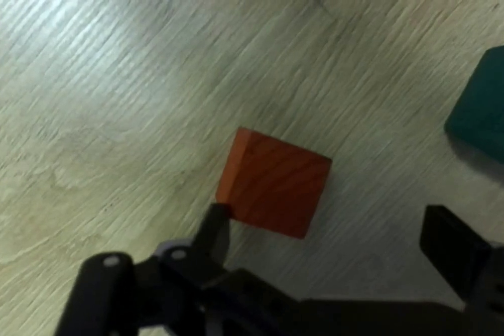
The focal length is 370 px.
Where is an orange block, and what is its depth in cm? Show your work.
Location: (277, 183)
Edges: (224, 168), (318, 201)
Apparent size = sqrt((318 - 224)^2 + (201 - 168)^2) = 100 px
Physical size ≈ 4.5 cm
Distance from the camera = focal length * physical size / apparent size = 370 * 4.5 / 100 = 16.6 cm
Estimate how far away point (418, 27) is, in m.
0.19
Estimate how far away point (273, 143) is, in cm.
15.8
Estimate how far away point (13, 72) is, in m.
0.16
